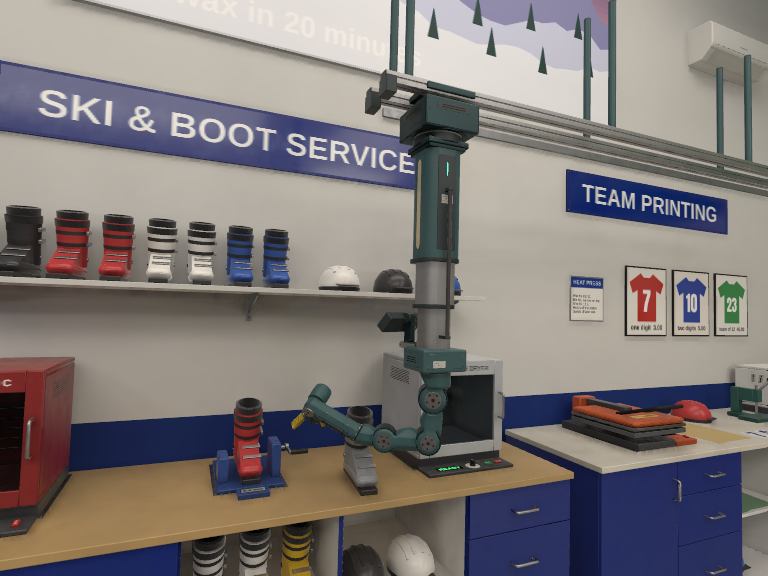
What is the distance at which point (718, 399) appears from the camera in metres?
3.766

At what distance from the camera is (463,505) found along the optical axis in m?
1.944

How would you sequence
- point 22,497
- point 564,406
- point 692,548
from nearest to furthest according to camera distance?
point 22,497 < point 692,548 < point 564,406

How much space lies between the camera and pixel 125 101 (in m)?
2.112

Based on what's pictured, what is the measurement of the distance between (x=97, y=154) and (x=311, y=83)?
3.663 ft

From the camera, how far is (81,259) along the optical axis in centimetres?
191.3

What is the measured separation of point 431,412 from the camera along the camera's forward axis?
5.379 feet

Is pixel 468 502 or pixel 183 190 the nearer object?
pixel 468 502

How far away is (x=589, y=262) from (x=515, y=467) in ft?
5.603

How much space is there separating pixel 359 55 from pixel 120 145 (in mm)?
1344

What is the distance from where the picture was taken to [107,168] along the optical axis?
2085 millimetres

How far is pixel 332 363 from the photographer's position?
97.43 inches

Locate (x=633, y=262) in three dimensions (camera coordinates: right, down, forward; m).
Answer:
(1.874, -0.191, 3.423)

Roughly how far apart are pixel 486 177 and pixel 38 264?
7.887ft

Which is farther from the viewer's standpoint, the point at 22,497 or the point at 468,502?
the point at 468,502

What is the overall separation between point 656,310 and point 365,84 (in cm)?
271.1

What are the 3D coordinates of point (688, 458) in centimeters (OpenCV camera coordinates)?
(164.0, 91.8, 245.5)

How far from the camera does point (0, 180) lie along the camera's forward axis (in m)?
1.928

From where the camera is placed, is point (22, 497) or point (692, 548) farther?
point (692, 548)

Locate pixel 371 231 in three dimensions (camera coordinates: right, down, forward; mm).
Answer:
(-71, -321, 2591)

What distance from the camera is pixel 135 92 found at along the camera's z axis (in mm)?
2129

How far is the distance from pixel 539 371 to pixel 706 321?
175.6 cm

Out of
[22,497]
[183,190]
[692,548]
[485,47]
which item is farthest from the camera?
[485,47]
